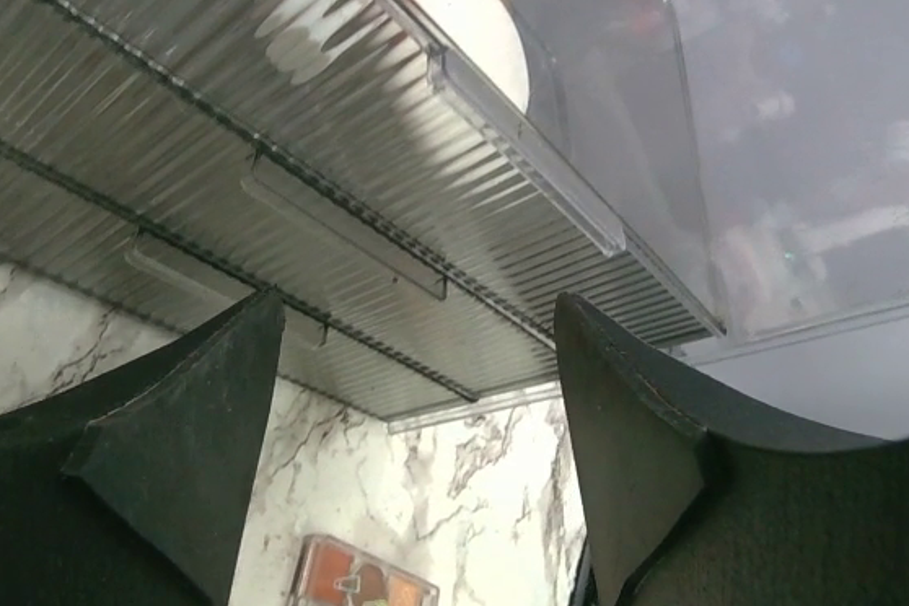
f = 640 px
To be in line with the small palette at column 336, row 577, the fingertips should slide 3.4 cm left.
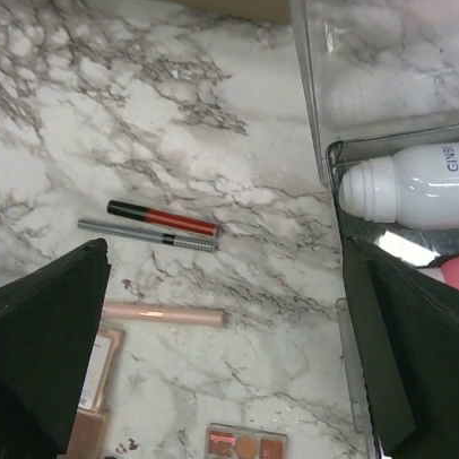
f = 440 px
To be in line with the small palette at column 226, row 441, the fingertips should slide 0.9 cm left.
